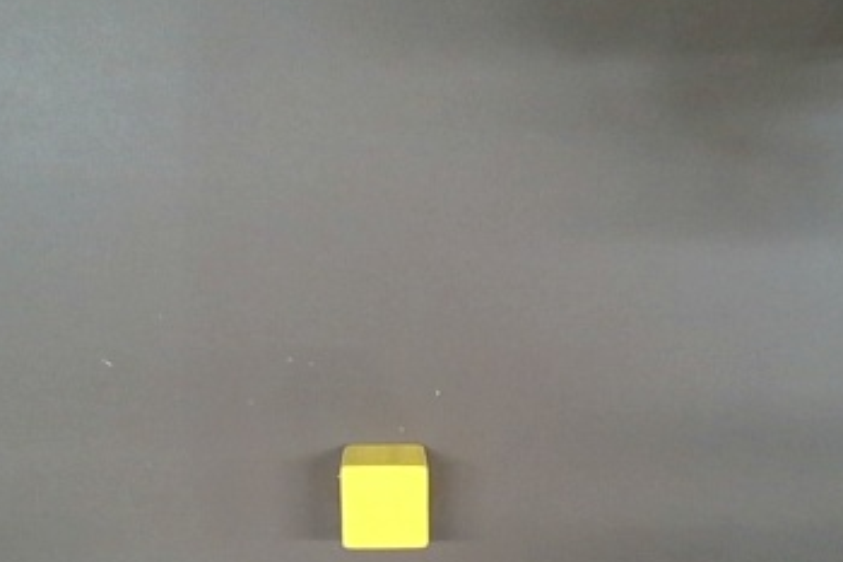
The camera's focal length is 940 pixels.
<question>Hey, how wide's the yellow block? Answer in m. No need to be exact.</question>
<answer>Around 0.05m</answer>
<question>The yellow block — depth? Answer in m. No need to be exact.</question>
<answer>Around 0.52m</answer>
